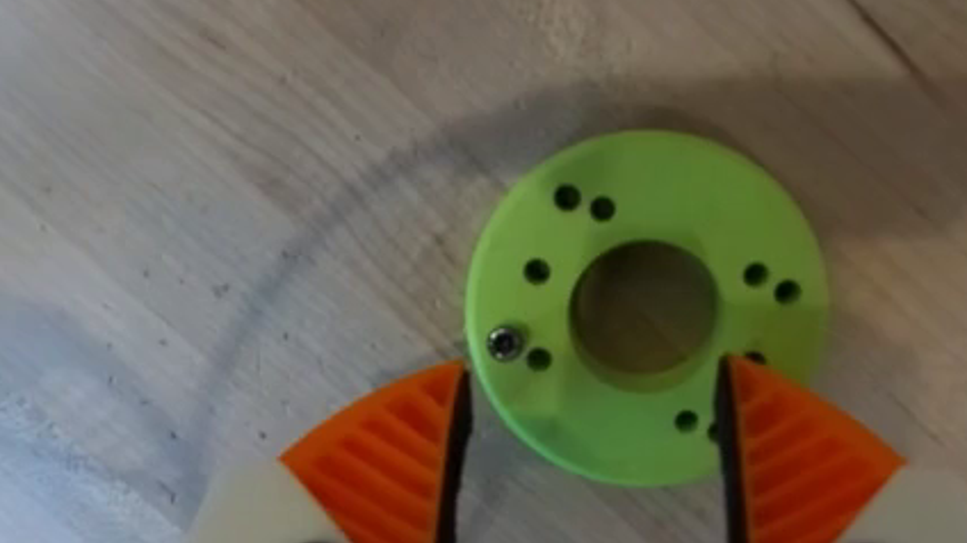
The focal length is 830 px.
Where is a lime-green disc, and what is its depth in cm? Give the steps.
Pixel: (642, 185)
Edge pixels: (516, 429), (767, 173)
Size in pixels = sqrt((767 - 516)^2 + (429 - 173)^2) = 359 px
Physical size ≈ 8.6 cm
Distance = focal length * physical size / size in pixels = 830 * 8.6 / 359 = 19.9 cm
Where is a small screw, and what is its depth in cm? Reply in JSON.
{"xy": [505, 341], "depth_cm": 20.5}
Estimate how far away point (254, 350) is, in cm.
22.8
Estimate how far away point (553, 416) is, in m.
0.20
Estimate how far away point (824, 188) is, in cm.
21.6
